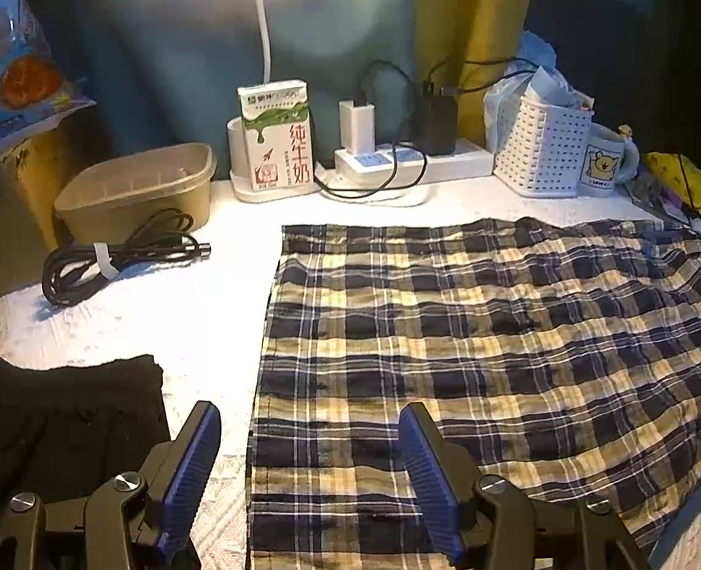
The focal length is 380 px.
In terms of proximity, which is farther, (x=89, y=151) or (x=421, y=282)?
(x=89, y=151)

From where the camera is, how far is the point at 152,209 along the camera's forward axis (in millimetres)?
291

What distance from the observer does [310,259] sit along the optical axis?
0.904 ft

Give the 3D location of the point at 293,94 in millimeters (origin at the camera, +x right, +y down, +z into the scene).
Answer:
(-49, -180, 317)

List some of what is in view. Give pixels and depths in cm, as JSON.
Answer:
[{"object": "plaid pants", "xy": [466, 376], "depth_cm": 19.6}, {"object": "white tabletop", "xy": [204, 315], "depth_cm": 24.0}, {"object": "black garment", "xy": [8, 437], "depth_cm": 12.7}]

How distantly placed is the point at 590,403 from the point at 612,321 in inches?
3.04

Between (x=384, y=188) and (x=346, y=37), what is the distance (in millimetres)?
164

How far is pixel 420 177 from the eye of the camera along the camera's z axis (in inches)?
14.38

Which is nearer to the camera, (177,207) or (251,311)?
(251,311)

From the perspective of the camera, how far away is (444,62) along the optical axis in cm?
36.7

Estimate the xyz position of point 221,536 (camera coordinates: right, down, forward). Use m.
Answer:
(-0.057, 0.115, 0.136)

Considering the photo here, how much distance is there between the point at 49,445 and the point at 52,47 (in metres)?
0.40

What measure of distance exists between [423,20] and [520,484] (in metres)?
0.43

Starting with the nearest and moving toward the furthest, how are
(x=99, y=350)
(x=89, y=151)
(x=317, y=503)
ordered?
(x=317, y=503) → (x=99, y=350) → (x=89, y=151)

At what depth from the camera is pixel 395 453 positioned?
6.44 inches

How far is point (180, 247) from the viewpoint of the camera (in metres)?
0.29

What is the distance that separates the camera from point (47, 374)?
0.17m

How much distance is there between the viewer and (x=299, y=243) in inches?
11.14
